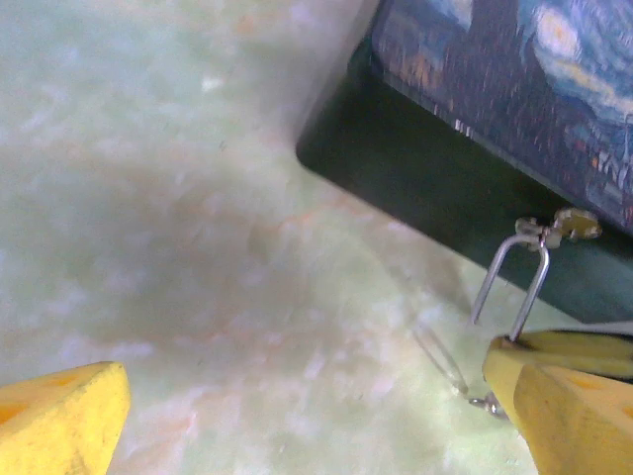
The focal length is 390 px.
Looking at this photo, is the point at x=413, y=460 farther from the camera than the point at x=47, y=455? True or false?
true

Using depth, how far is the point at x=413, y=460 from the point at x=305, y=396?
6.8 cm

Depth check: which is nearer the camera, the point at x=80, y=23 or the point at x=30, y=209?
the point at x=30, y=209

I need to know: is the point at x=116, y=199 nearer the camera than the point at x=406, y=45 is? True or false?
false

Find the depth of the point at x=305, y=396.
18.5 cm

